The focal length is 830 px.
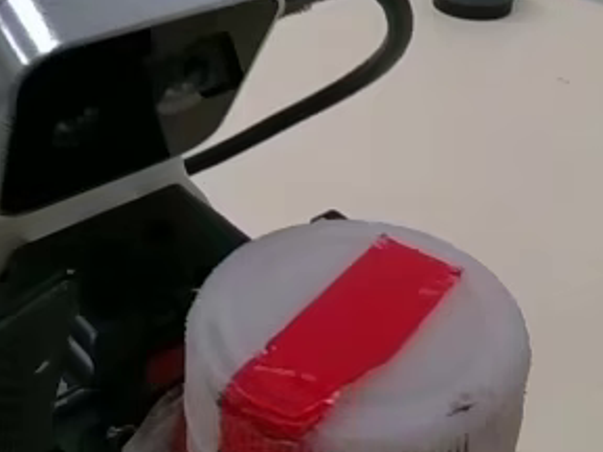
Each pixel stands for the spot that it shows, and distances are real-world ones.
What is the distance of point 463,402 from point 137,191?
0.088m

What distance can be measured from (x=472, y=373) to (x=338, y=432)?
0.017 metres

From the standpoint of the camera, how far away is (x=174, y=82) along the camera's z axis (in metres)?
0.117

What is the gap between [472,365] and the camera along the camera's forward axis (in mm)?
89

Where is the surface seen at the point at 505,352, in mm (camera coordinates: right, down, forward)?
(23, 14, 92)

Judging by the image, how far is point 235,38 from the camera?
0.383 feet

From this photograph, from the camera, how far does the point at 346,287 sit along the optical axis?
0.098 metres

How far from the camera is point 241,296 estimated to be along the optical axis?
3.85 inches

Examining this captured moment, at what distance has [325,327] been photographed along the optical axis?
9.2 cm

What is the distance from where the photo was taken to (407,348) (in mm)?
89

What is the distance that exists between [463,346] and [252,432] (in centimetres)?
2.5

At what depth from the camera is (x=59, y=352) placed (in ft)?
0.289

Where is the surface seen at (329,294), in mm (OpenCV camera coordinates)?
(3, 8, 97)

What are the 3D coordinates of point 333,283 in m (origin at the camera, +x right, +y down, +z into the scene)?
(0.004, 0.007, 0.099)

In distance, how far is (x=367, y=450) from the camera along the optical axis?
3.22 inches
